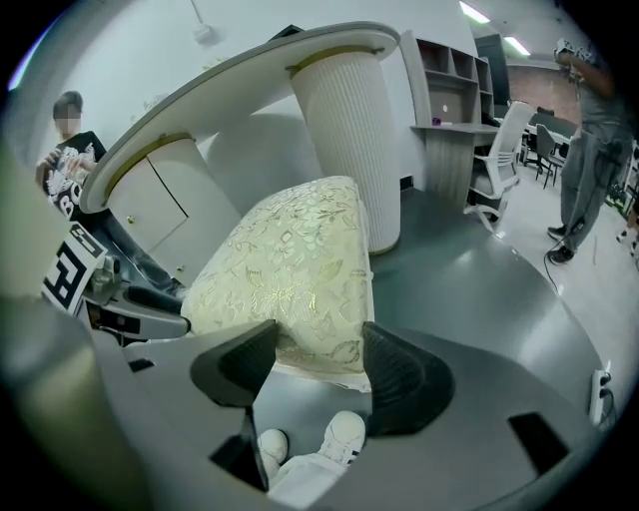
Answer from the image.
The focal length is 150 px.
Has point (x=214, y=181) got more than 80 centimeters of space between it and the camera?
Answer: No
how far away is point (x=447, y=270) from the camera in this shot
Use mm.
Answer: 483 millimeters
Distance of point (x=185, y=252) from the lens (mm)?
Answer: 387 millimeters
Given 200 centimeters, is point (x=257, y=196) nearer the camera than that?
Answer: Yes
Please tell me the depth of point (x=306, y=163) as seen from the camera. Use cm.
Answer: 75 centimeters
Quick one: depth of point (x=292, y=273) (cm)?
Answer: 12 centimeters
